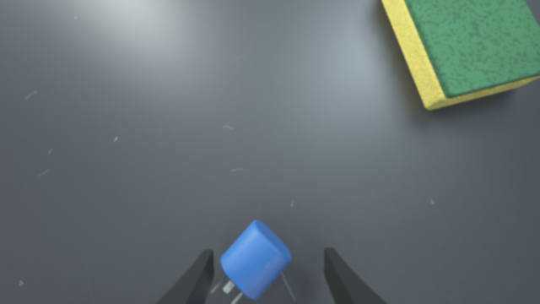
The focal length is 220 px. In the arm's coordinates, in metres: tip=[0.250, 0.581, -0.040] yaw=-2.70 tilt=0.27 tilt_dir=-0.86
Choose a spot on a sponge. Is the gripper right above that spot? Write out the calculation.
Sponge: pixel (466, 46)
Spot straight below the gripper: (271, 253)
Error right in the image ≈ 0.126 m
Error up in the image ≈ 0.129 m
Image right, in the arm's axes = (cos(yaw), sin(yaw)) = (cos(-2.70), sin(-2.70)) = (-0.904, -0.427)
Image up, in the arm's axes = (-sin(yaw), cos(yaw)) = (0.427, -0.904)
Move = error right × image right + error up × image up = 0.126 × (-0.904, -0.427) + 0.129 × (0.427, -0.904) = (-0.059, -0.170) m
Goal = tip + move = (0.250, 0.581) + (-0.059, -0.170) = (0.191, 0.411) m
Distance to move = √((-0.059)² + (-0.170)²) = 0.180 m
Lined up (within 0.02 m)? 0.180 ≥ 0.02, so no
